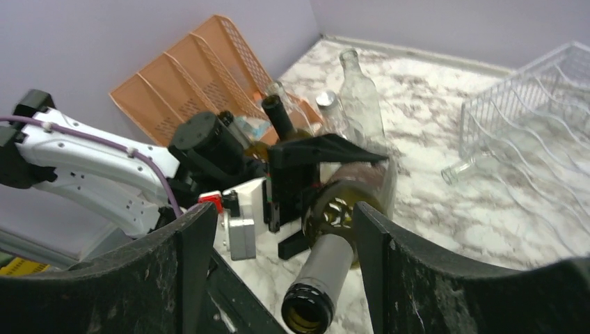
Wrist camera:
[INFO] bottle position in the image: column 328, row 261
